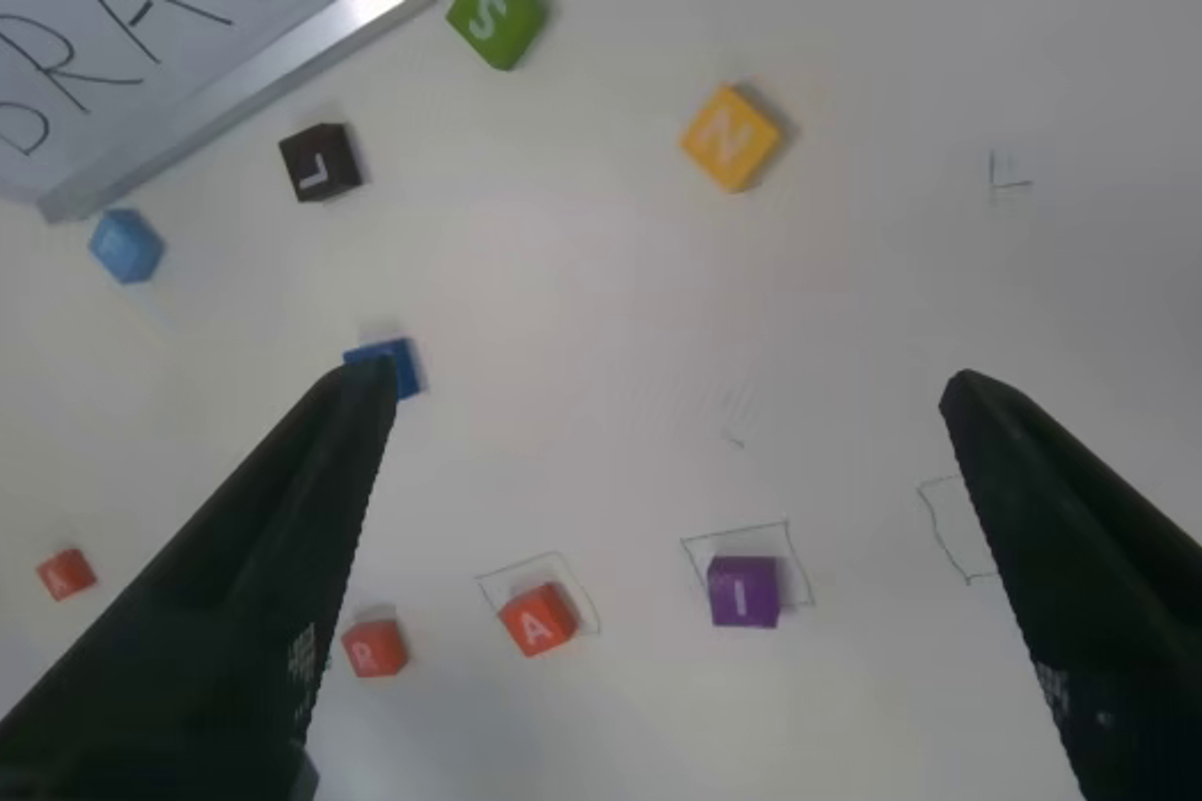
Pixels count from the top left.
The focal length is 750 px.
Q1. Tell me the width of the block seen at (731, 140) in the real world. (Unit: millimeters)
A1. 31 millimeters

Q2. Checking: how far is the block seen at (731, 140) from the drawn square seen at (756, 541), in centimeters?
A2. 17.7 centimeters

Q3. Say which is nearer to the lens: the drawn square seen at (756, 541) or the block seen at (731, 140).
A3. The block

